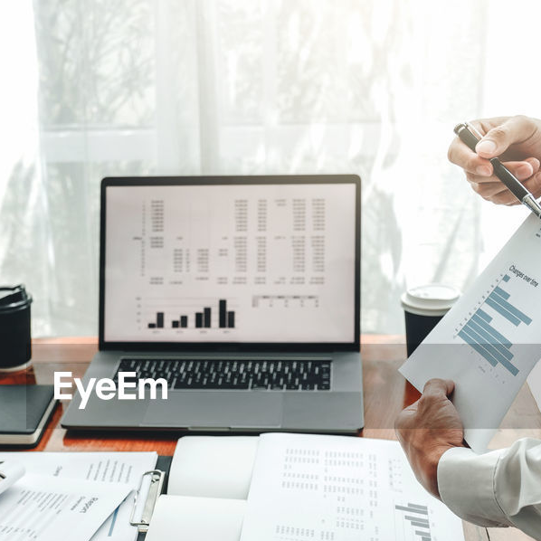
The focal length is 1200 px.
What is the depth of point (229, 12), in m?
1.921
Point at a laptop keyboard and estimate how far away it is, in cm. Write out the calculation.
Pixel: (235, 374)
Edge pixels: (117, 371), (330, 375)
Apparent span = √((330 − 117)² + (375 − 371)²) = 213 px
Actual span ≈ 26.1 cm
Distance from the camera = focal length × actual span ÷ apparent span = 1200 × 26.1 ÷ 213 = 147.0 cm
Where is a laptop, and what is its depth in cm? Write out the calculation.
Pixel: (227, 305)
Edge pixels: (64, 409), (359, 244)
Apparent span = √((359 − 64)² + (409 − 244)²) = 338 px
Actual span ≈ 43.2 cm
Distance from the camera = focal length × actual span ÷ apparent span = 1200 × 43.2 ÷ 338 = 153.4 cm
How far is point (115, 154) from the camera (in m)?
2.051
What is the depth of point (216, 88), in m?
1.966
